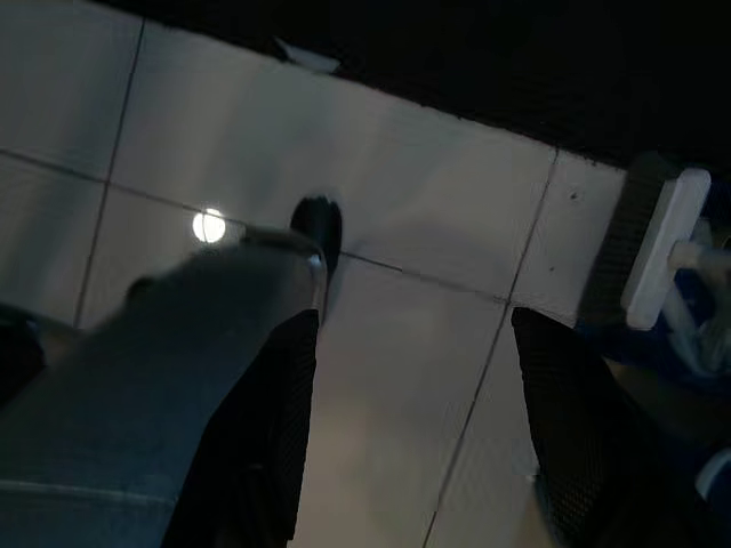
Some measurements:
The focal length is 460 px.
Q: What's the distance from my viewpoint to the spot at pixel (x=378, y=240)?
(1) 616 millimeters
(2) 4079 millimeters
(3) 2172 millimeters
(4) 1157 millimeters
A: 1
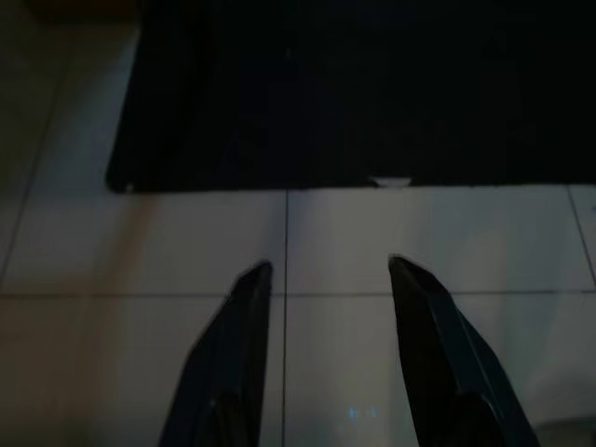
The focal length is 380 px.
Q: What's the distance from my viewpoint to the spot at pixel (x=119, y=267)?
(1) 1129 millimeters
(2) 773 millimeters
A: 2
